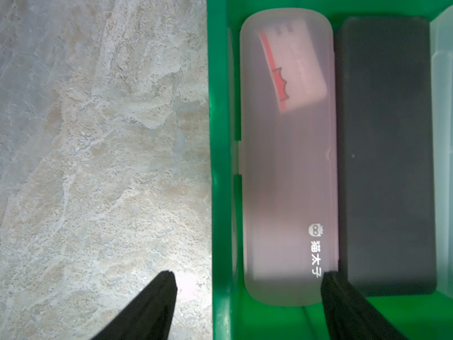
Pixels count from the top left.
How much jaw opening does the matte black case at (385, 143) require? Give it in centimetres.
I'd say 6.9 centimetres.
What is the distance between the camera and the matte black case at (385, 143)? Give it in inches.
About 5.5 inches from the camera.
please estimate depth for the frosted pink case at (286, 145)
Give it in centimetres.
Roughly 14.2 centimetres from the viewpoint.
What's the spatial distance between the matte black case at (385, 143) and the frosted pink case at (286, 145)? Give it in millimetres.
~72 millimetres
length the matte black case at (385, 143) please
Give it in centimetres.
It comes to about 19.2 centimetres.
